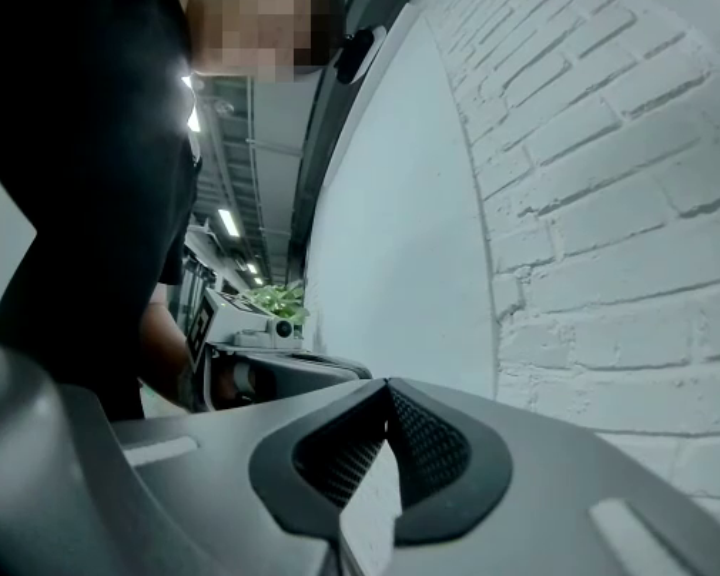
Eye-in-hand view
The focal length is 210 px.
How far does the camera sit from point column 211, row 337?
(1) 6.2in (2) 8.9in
(1)
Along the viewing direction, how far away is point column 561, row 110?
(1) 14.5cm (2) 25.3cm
(1)
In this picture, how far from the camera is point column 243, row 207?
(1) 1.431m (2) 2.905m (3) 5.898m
(2)
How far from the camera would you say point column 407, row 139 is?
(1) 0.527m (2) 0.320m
(1)
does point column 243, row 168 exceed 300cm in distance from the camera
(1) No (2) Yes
(1)
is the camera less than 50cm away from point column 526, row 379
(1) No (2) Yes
(2)
